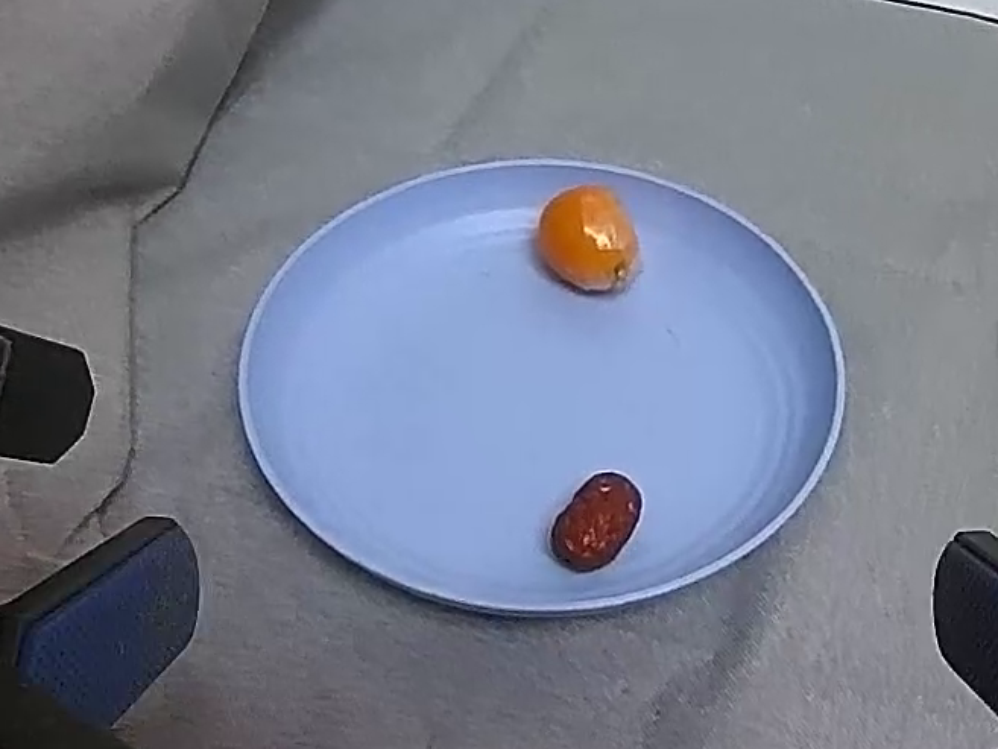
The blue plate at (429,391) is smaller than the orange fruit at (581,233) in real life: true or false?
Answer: false
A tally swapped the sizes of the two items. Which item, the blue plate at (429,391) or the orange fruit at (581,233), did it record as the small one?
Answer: the blue plate
